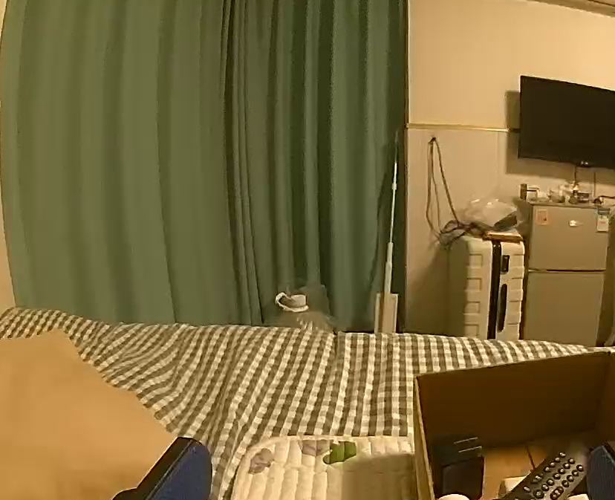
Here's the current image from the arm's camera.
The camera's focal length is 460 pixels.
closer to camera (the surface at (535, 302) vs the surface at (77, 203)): the surface at (77, 203)
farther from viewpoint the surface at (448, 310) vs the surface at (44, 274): the surface at (448, 310)
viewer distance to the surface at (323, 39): 2.23 meters
